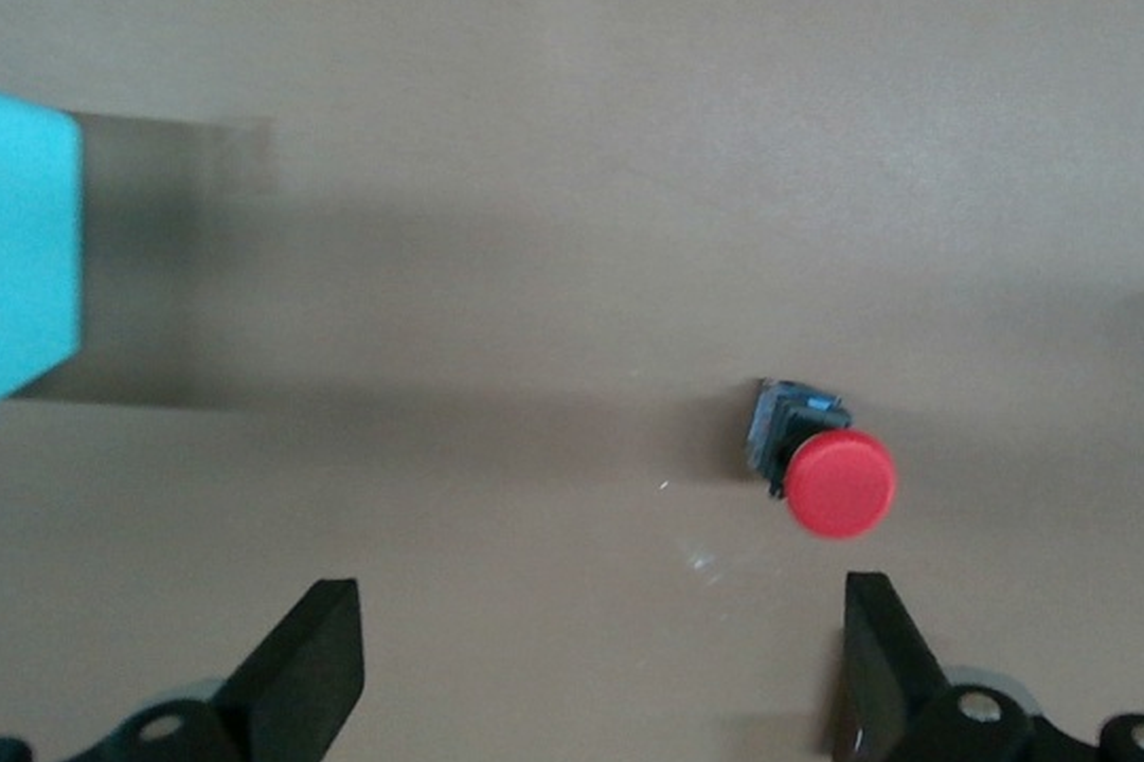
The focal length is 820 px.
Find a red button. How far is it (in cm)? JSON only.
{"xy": [837, 481], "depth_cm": 27.3}
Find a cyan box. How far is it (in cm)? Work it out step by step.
Location: (20, 255)
Endpoints: (28, 104), (28, 382)
Span in the image = 382 − 104 = 278 px
Real span ≈ 9.4 cm
Distance = focal length × real span ÷ span in the image = 820 × 9.4 ÷ 278 = 27.7 cm
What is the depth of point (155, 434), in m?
0.319
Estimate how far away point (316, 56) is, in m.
0.307
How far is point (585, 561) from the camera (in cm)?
34.8
